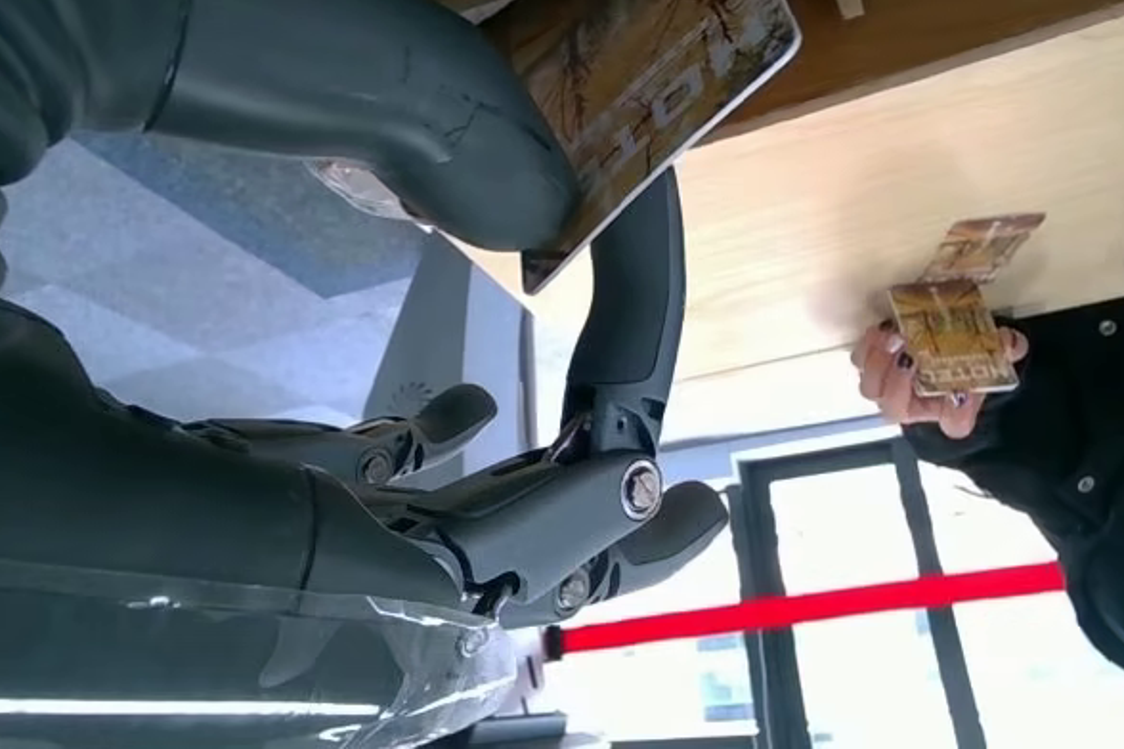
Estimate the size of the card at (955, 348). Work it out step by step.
Actual span ≈ 7.3 cm
Edges: (936, 282), (968, 390)
Apparent span = √((968 - 936)² + (390 - 282)²) = 113 px
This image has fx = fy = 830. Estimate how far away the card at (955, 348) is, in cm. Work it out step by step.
Depth = focal length · actual span / apparent span = 830 · 7.3 / 113 = 53.6 cm
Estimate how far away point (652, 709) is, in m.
3.329
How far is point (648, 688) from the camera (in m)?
3.369
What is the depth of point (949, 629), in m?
3.021
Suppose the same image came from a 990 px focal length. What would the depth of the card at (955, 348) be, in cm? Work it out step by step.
Depth = focal length · actual span / apparent span = 990 · 7.3 / 113 = 64.0 cm
